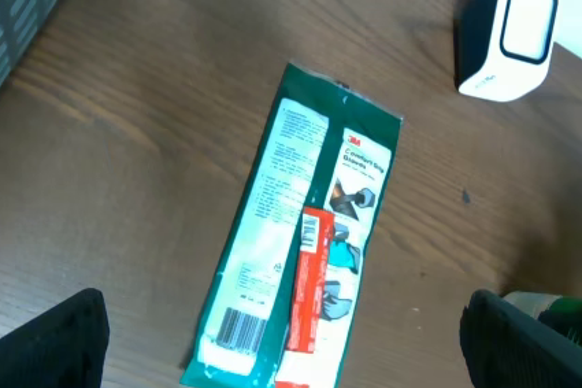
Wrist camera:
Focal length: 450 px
Q1. Which horizontal direction in the frame should the gripper slide to line up with the red packet?
A1. right

Q2. So if the arm pushes the gripper 20 cm forward, do the fingertips end up past the green pack or not? Return a boolean.
A2. false

Q3. Is the white barcode label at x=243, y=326 within reach for the gripper fingertips if they can only go 61 cm in a straight line? Return a boolean.
A3. true

Q4. Toward which side edge of the image should the green pack be moved to line up with the gripper?
A4. left

Q5. On the screen, to get to the white barcode label, which vertical direction does the red packet need to take?
A5. down

